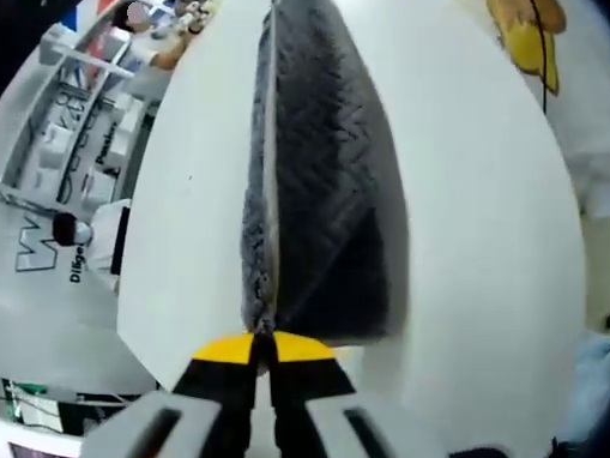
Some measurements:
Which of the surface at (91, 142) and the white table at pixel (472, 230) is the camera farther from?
The surface at (91, 142)
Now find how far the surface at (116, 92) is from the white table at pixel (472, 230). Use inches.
126.5 inches
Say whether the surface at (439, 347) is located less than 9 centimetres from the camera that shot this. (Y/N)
N
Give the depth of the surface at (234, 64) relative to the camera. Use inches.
20.7 inches
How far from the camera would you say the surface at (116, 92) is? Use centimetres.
192.7 centimetres
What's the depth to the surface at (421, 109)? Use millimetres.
217 millimetres
